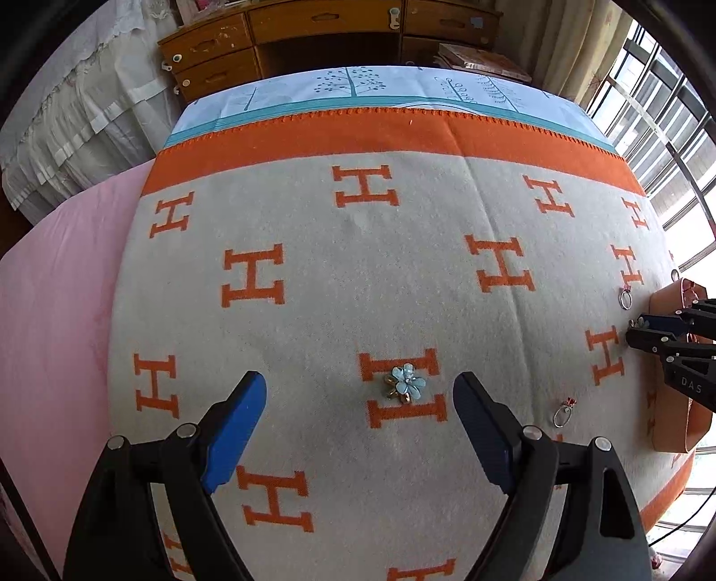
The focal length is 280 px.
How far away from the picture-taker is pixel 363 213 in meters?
0.19

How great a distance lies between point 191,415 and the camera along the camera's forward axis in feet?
0.49

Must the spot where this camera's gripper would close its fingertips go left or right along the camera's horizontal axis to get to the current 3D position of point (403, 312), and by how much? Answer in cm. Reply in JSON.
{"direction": "right", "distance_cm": 2.9}

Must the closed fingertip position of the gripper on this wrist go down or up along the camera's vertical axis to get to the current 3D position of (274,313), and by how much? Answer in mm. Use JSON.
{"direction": "up", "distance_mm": 28}

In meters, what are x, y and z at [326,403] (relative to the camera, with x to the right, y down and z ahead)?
(-0.017, 0.058, 0.151)

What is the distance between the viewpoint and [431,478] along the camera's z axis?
0.441 ft

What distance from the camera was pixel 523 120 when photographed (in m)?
0.24

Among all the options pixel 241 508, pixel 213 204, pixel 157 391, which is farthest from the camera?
pixel 213 204

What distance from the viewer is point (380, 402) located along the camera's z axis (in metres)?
0.15

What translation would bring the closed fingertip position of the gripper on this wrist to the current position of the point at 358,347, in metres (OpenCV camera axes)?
(0.001, -0.009, 0.030)

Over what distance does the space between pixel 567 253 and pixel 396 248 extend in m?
0.15

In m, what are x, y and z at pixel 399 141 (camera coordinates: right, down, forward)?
(0.039, -0.144, 0.213)

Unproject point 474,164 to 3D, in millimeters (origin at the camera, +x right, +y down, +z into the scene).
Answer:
(104, -122, 205)

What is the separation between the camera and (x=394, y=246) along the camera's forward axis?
0.590ft

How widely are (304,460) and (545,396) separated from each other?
0.16 meters

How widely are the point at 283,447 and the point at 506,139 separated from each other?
1.098ft

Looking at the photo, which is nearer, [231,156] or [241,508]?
[241,508]

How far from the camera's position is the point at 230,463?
0.252 feet

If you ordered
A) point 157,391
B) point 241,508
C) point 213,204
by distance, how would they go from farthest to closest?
point 213,204 → point 157,391 → point 241,508

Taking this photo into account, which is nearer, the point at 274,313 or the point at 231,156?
the point at 274,313

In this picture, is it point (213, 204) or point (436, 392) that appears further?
point (213, 204)

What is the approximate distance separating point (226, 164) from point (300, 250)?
130 millimetres

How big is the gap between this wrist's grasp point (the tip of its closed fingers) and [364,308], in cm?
4.9

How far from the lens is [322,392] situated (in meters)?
0.15

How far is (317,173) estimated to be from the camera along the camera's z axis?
0.20 m

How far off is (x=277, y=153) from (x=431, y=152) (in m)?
0.14

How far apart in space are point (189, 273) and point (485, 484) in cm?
25.2
